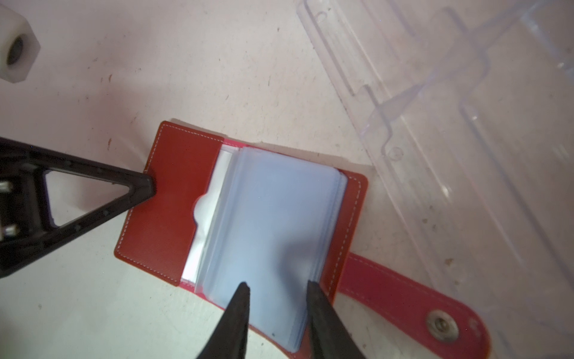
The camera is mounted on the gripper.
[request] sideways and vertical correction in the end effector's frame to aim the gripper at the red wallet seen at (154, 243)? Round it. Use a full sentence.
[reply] To center the red wallet seen at (154, 243) on the tool axis, the gripper moves 9 cm to the left and 2 cm down.
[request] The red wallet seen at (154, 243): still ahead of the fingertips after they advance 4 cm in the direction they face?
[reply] yes
